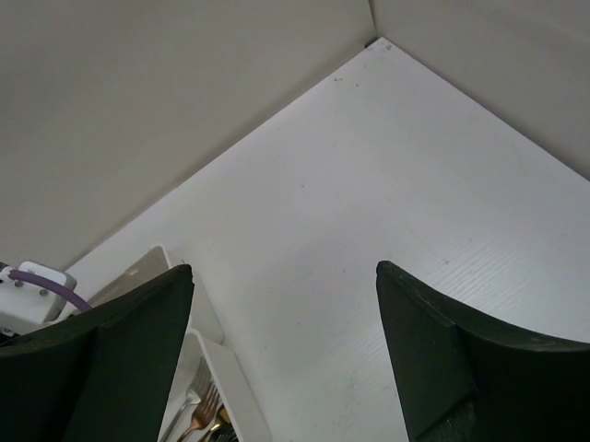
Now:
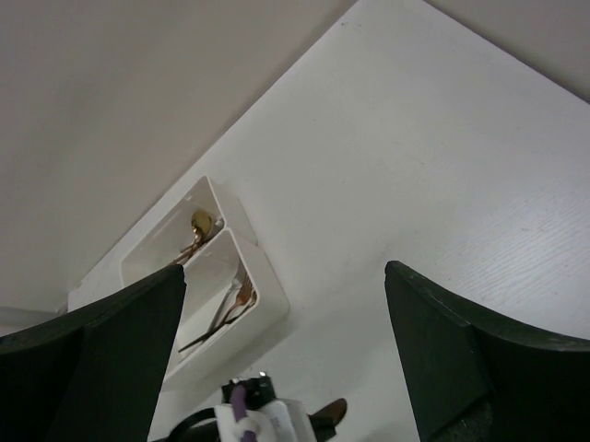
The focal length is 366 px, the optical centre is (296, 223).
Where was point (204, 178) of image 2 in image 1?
[158, 249]
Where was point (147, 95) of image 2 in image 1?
[86, 130]
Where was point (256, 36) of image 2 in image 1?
[236, 78]
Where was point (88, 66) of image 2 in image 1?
[2, 84]
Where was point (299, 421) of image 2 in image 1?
moved
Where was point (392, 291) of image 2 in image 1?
on the gripper
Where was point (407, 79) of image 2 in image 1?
[418, 154]
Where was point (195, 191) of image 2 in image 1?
[144, 263]
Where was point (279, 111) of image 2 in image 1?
[255, 168]
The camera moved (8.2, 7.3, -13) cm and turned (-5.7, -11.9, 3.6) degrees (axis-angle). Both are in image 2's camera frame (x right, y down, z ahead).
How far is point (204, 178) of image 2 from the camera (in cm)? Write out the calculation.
In image 1: (158, 249)
Lens distortion: small
With the camera's turn undone = (158, 249) rotated by (5.7, 11.9, -3.6) degrees = (241, 218)
Parallax in y = 218 - 178 = 40 px
Pixels from centre = 218 - 223 = -5 px
Depth = (focal length * move down - pixels from centre * move ahead) / parallax = (366 * 7.3 - (-5) * (-13)) / 40 = (2671.8 - 65) / 40 = 2606.8 / 40 = 65.2 cm
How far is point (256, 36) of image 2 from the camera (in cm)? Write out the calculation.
In image 1: (236, 78)
Lens distortion: small
With the camera's turn undone = (236, 78) rotated by (5.7, 11.9, -3.6) degrees = (301, 38)
Parallax in x = 301 - 256 = 45 px
Pixels from centre = 301 - 296 = 5 px
Depth = (focal length * move right - pixels from centre * move ahead) / parallax = (366 * 8.2 - 5 * (-13)) / 45 = (3001.2 - (-65)) / 45 = 3066.2 / 45 = 68.1 cm
